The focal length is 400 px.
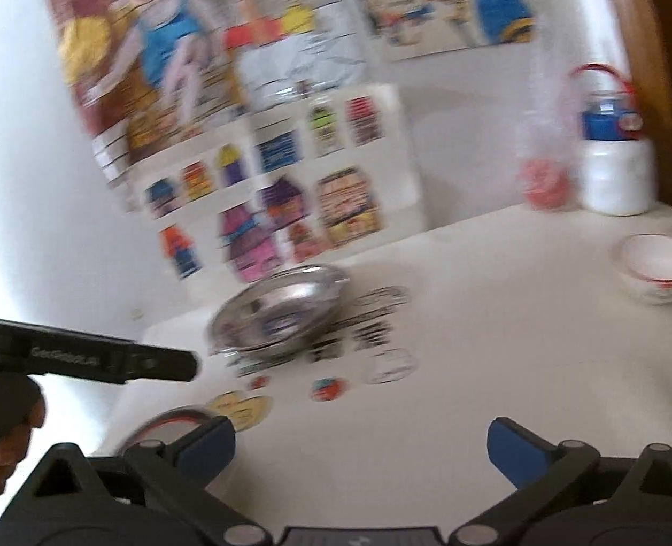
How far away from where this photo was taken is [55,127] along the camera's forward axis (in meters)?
0.433

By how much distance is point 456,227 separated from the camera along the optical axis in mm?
527

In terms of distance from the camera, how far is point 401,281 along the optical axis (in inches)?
17.44

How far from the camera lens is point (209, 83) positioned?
445 mm

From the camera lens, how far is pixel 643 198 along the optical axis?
381mm

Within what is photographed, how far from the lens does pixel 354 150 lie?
50.0cm

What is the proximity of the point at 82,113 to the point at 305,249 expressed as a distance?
380 millimetres

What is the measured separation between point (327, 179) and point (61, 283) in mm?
449

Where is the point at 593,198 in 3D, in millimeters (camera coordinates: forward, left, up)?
(424, -324, 107)

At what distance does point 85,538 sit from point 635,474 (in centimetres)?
10.4

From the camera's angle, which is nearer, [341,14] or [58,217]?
[341,14]

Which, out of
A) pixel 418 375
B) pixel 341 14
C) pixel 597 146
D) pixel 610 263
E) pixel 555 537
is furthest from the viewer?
pixel 341 14

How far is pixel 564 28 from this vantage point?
43.0 centimetres

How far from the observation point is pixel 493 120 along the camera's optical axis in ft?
1.611

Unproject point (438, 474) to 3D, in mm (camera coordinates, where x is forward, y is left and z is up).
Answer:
(214, -62, -122)

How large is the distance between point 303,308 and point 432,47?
372 millimetres

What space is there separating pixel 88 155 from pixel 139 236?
144mm

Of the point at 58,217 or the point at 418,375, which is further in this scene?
the point at 58,217

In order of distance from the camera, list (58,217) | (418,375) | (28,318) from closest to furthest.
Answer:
1. (418,375)
2. (58,217)
3. (28,318)

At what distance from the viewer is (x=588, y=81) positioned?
38.9 cm

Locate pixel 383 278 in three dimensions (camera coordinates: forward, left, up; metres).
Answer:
(0.464, -0.055, -0.006)

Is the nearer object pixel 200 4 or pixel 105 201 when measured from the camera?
pixel 200 4

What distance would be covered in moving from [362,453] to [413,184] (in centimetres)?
37.3
